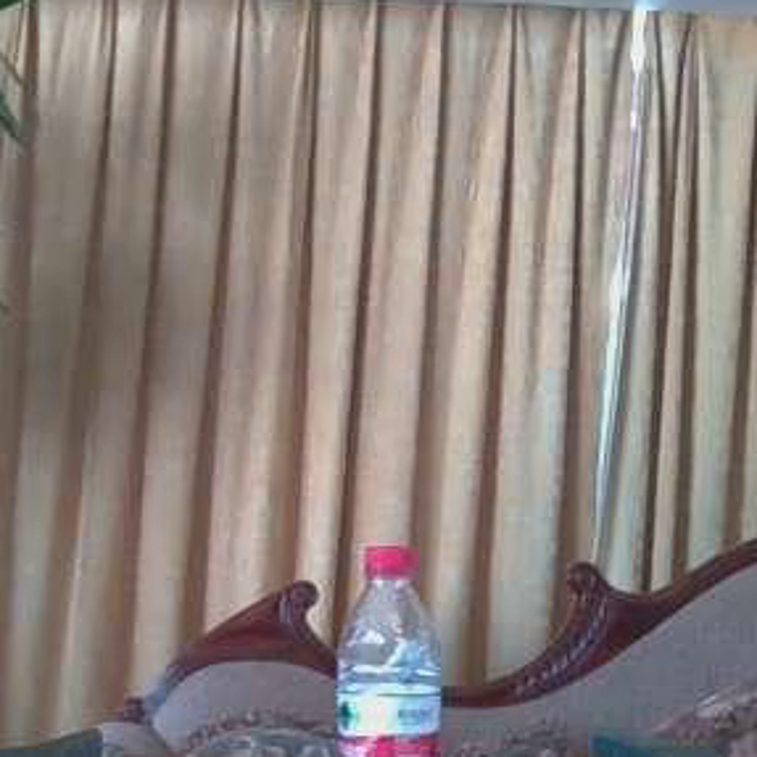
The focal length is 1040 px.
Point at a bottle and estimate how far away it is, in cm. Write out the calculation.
Location: (389, 647)
Edges: (338, 668), (439, 668)
Size in the image = 439 - 338 = 101 px
True size ≈ 6.2 cm
Depth = focal length × true size / size in the image = 1040 × 6.2 / 101 = 63.8 cm
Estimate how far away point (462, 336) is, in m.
2.60
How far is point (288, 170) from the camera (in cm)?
262.7
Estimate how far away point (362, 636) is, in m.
0.65
